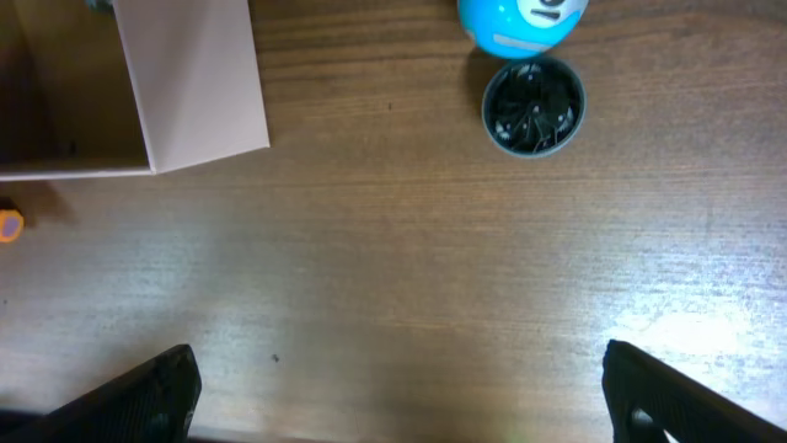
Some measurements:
From the camera's perspective, if the gripper moves sideways to knock the rounded blue toy aside, is the gripper side closest to the rounded blue toy its right or left?
right
After turning this image 90 degrees to the left, is the rounded blue toy in the bottom or top half?
top
